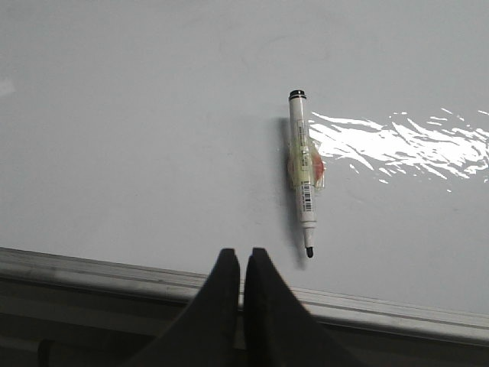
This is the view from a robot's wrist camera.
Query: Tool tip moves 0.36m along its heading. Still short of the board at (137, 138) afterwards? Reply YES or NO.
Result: NO.
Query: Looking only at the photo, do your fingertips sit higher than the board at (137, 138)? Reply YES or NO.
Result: NO.
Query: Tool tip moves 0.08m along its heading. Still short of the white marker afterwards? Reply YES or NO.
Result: YES.
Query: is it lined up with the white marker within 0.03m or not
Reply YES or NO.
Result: NO.
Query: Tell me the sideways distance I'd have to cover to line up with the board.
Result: 0.090m left.
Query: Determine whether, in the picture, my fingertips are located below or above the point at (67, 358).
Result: Above.
